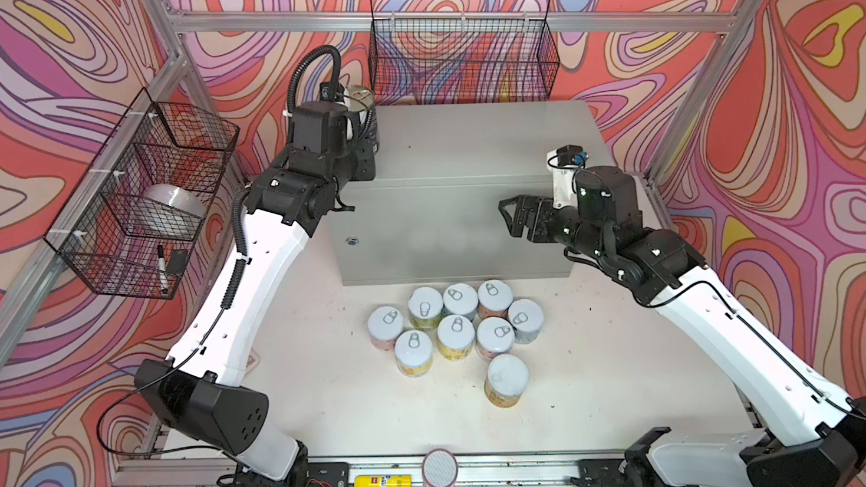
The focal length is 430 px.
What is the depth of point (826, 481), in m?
0.382
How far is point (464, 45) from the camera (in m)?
0.996
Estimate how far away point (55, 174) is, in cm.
65.0
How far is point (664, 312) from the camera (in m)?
0.497
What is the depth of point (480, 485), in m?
0.762
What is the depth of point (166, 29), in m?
0.900
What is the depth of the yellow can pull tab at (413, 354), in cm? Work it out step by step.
Edge pixels: (413, 329), (413, 378)
Physical size ~ 9.4 cm
Apparent size = 378 - 329 = 49 px
Distance = focal length * physical size / apparent size = 430 * 9.4 / 49 = 82.5 cm
